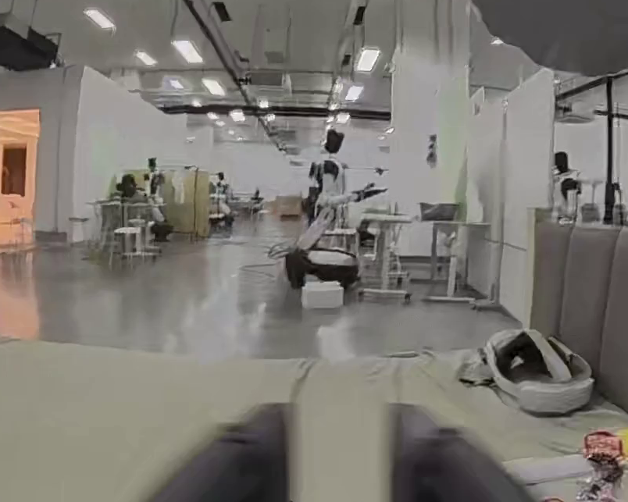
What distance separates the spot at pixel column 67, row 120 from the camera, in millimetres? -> 6382 millimetres
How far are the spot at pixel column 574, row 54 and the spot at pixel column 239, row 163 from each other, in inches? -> 274.3 inches
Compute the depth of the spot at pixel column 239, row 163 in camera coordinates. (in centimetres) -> 759.7 centimetres
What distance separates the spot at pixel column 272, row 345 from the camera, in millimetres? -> 2740 millimetres
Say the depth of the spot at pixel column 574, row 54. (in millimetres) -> 1003 millimetres
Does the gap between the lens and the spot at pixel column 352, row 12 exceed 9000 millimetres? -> no
